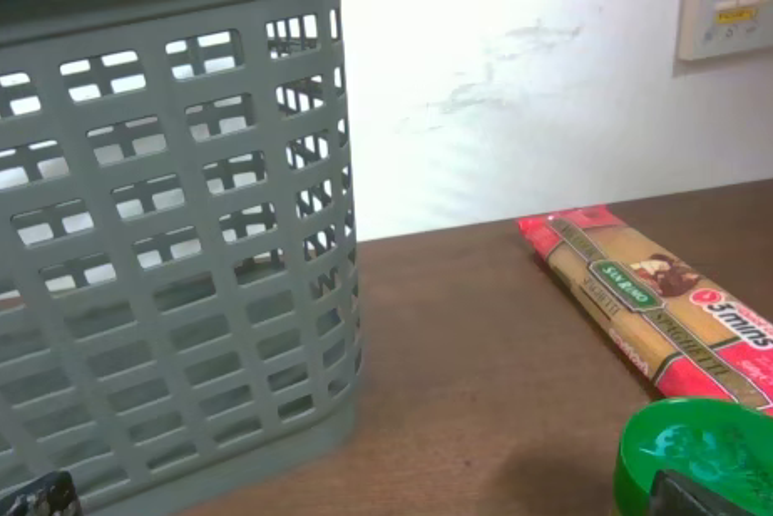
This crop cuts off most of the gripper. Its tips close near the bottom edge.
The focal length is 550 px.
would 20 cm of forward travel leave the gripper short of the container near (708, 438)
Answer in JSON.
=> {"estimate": false}
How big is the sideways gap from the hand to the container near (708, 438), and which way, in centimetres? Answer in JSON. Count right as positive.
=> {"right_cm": 12.7}
